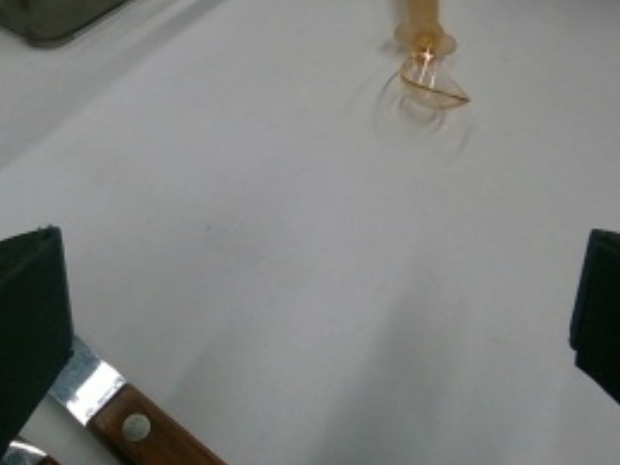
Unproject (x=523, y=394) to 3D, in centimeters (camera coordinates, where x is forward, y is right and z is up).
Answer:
(14.4, 5.7, -4.3)

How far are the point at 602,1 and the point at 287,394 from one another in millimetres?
285

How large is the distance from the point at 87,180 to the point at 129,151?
1.8 centimetres

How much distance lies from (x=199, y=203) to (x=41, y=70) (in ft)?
0.283

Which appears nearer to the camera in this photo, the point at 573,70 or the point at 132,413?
the point at 132,413

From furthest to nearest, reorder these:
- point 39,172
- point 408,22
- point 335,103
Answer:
point 408,22, point 335,103, point 39,172

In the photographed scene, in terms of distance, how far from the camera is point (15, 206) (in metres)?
0.149

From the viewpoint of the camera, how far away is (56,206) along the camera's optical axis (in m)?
0.152

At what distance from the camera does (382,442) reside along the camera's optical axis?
13.0cm

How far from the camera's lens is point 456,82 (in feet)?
0.733

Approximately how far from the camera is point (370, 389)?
13.7 centimetres

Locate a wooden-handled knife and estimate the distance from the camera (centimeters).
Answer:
[127, 428], 11.4 centimeters

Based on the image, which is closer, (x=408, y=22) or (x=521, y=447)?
(x=521, y=447)

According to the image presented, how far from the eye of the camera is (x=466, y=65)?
232mm

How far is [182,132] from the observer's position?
0.587 ft

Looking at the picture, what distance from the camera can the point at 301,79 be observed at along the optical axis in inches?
8.12

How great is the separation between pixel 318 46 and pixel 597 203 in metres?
0.126

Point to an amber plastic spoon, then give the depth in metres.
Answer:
(425, 44), 0.222 metres

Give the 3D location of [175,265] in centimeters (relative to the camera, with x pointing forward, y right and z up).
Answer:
(14.7, -3.9, -1.0)
